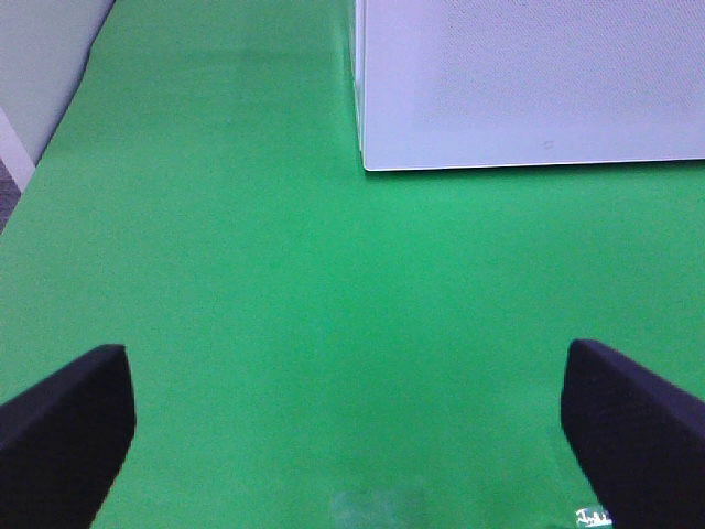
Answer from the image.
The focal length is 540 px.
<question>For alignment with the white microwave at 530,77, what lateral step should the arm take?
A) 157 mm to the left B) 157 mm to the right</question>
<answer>B)</answer>
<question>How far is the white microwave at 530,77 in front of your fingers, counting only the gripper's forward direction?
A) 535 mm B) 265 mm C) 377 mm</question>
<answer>C)</answer>
